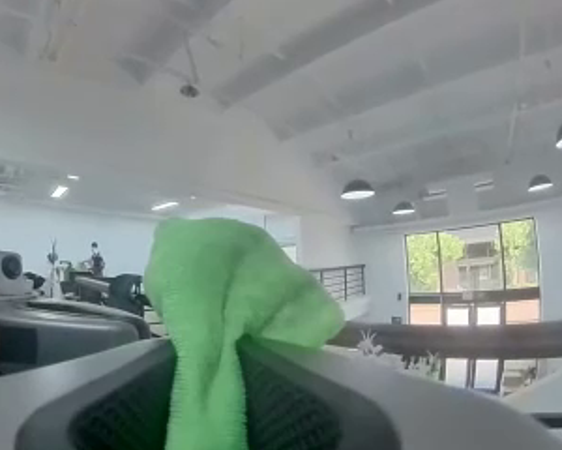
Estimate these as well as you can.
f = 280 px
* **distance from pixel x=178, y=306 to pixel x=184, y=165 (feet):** 12.1
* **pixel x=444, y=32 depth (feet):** 9.5
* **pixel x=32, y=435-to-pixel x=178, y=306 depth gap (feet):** 0.2
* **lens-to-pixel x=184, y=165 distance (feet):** 11.4
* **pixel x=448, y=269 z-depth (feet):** 20.0
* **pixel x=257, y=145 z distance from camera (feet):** 14.7
